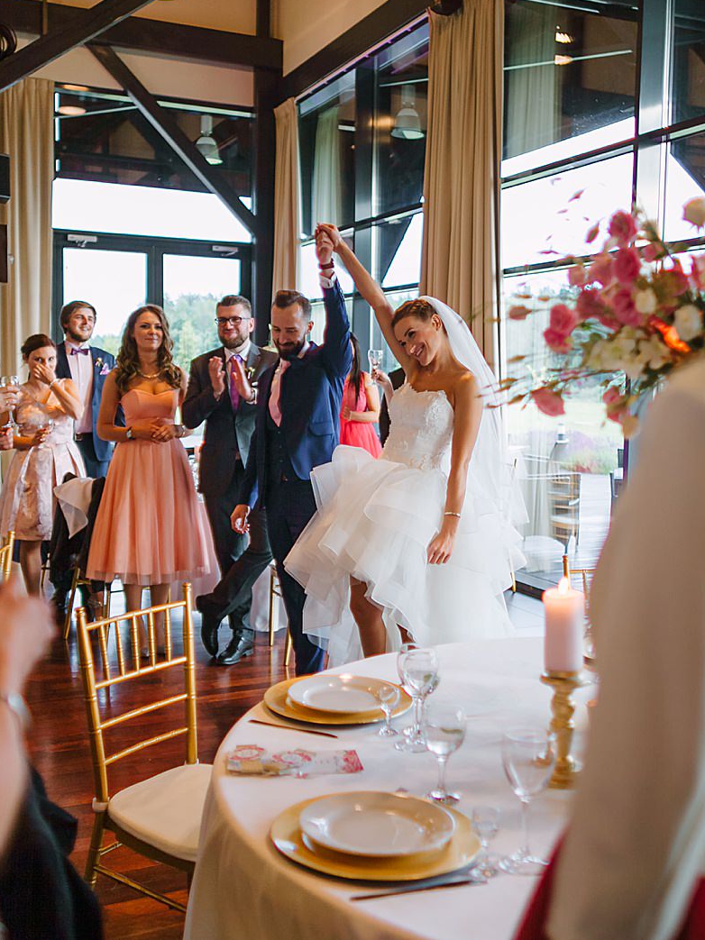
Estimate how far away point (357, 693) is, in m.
1.77
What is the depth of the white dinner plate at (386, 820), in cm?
130.8
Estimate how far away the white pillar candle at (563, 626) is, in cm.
151.6
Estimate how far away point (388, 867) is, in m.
1.22
